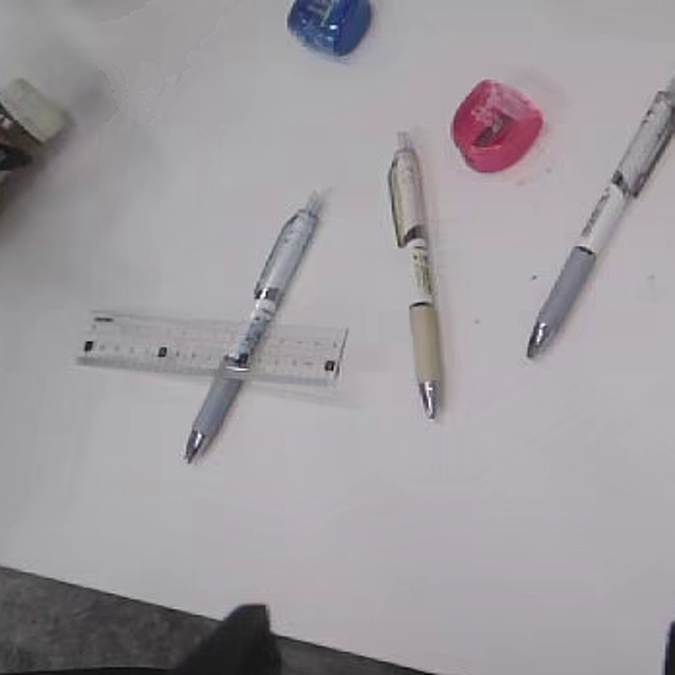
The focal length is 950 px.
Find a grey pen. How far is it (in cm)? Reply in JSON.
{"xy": [291, 243], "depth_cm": 47.9}
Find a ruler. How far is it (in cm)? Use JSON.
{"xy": [119, 340], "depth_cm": 50.2}
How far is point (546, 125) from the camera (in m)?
0.465
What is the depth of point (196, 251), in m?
0.504
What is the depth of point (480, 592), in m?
0.419
